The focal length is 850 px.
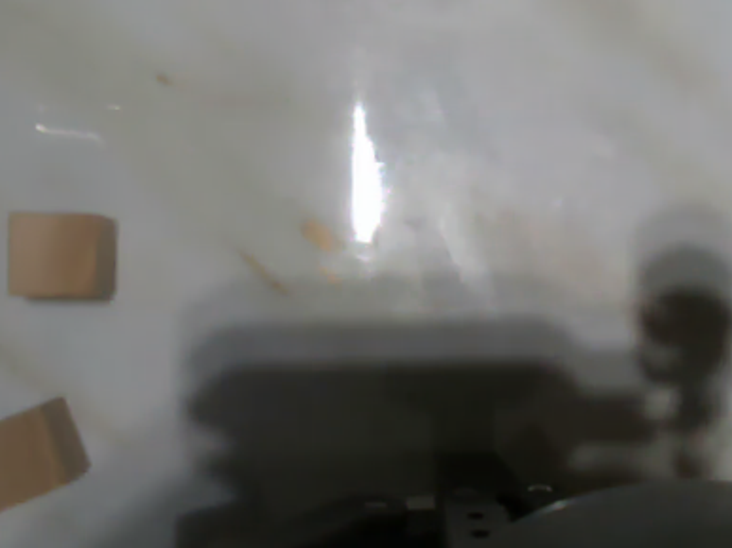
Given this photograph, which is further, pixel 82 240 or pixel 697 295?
pixel 697 295

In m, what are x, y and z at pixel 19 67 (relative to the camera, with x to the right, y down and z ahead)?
(-0.087, -0.052, 0.211)

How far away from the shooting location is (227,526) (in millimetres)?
213

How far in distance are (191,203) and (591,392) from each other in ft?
0.362

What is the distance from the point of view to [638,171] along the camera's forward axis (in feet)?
0.709

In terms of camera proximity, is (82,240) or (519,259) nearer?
(82,240)

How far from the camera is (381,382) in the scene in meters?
0.214

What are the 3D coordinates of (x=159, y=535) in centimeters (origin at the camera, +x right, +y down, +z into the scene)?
(-5.2, 6.6, 21.3)

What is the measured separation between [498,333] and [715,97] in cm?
7.9

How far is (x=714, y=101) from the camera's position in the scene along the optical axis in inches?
8.53

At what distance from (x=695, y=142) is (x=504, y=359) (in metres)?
0.071

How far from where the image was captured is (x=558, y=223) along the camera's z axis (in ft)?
0.707

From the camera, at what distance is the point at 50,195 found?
21.2cm

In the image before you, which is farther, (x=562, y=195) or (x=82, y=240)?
(x=562, y=195)

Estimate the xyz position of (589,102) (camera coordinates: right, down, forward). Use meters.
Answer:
(0.055, -0.042, 0.215)

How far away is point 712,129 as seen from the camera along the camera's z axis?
21.7cm

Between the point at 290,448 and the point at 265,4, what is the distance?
4.38 inches

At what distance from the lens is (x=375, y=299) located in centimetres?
21.4

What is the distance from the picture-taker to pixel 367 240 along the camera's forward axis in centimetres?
21.4

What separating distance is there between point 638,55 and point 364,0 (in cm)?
6.9
